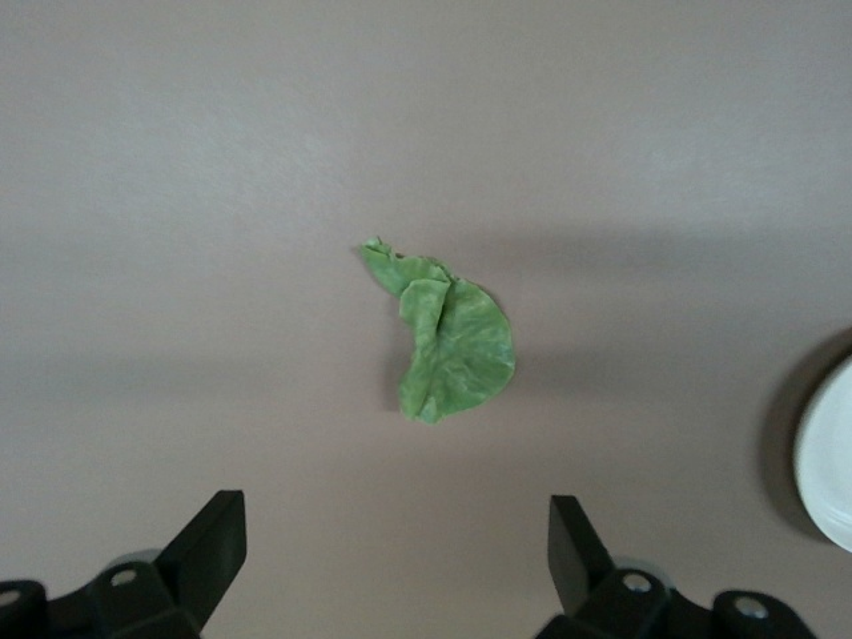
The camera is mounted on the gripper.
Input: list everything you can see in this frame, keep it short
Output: green leaf, white round dish, black gripper fingers, plain surface
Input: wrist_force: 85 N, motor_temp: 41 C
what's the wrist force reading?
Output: 85 N
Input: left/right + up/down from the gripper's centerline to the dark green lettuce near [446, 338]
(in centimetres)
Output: 2.2 centimetres to the right, 3.3 centimetres up
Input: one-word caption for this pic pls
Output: Leaf
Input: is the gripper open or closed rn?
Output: The gripper is open.
